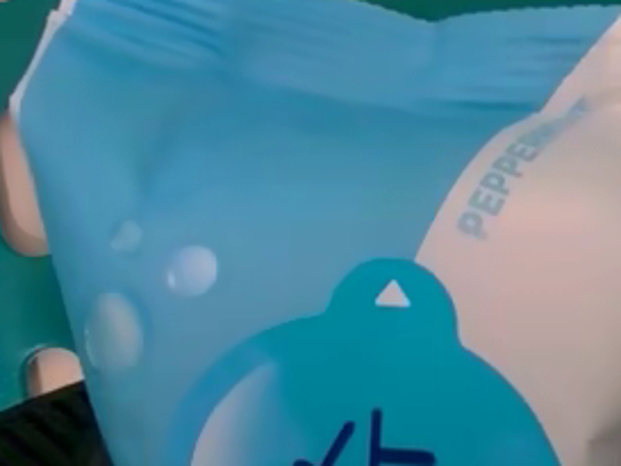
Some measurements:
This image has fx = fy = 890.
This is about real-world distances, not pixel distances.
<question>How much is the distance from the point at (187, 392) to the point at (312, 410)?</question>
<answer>1.3 centimeters</answer>
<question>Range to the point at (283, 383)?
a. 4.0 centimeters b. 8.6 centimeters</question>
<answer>b</answer>
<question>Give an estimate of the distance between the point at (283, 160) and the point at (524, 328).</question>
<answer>2.9 centimeters</answer>
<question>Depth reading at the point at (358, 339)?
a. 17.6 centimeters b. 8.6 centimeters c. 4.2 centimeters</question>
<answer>b</answer>
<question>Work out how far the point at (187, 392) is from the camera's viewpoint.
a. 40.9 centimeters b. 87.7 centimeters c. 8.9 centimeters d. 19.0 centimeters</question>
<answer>c</answer>
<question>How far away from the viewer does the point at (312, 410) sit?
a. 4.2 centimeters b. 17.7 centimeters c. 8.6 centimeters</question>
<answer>c</answer>
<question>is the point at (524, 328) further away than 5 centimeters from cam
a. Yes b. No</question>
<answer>a</answer>
